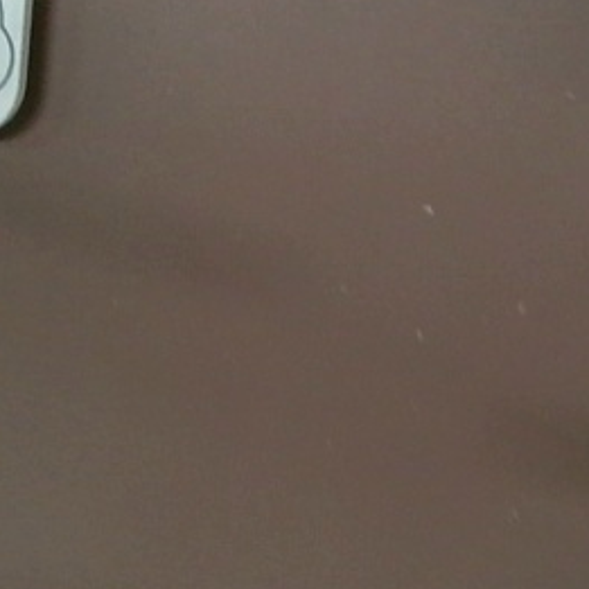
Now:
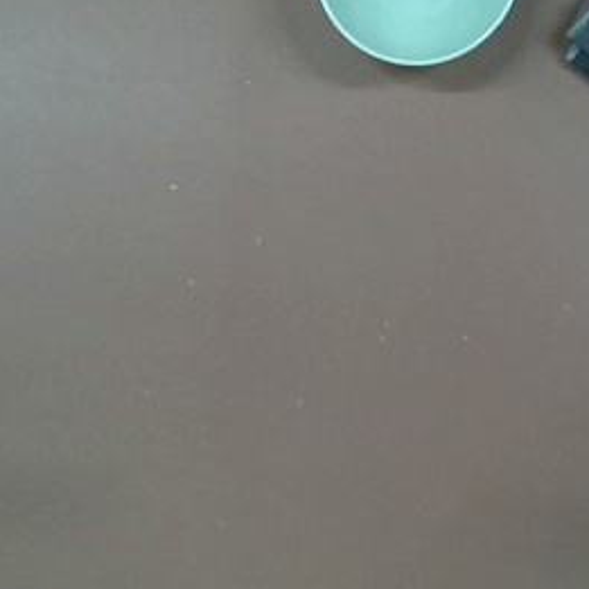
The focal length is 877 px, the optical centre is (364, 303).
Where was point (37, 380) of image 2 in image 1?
[202, 391]
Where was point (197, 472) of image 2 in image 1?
[365, 551]
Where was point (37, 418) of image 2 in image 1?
[192, 433]
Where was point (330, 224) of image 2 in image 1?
out of view
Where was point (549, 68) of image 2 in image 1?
out of view
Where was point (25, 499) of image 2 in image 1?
[161, 515]
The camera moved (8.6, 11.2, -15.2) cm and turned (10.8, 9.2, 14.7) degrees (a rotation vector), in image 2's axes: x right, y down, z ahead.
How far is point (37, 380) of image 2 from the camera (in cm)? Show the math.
Same point in image 1: (202, 391)
Lens distortion: small
Corrected for the turn = (202, 391) rotated by (-10.8, -9.2, -14.7) degrees = (94, 631)
Parallax in y = 631 − 380 = 251 px
Pixels from centre = 631 − 303 = 328 px
Depth = (focal length × move down − pixels from centre × move ahead) ÷ parallax = (877 × 11.2 − 328 × (-15.2)) ÷ 251 = (9822.4 − (-4985.6)) ÷ 251 = 14808 ÷ 251 = 59.0 cm
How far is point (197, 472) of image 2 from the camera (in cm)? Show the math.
Same point in image 1: (365, 551)
Lens distortion: small
Corrected for the turn = (365, 551) rotated by (-10.8, -9.2, -14.7) degrees = (310, 752)
Parallax in y = 752 − 472 = 280 px
Pixels from centre = 752 − 303 = 449 px
Depth = (focal length × move down − pixels from centre × move ahead) ÷ parallax = (877 × 11.2 − 449 × (-15.2)) ÷ 280 = (9822.4 − (-6824.8)) ÷ 280 = 16647.2 ÷ 280 = 59.5 cm
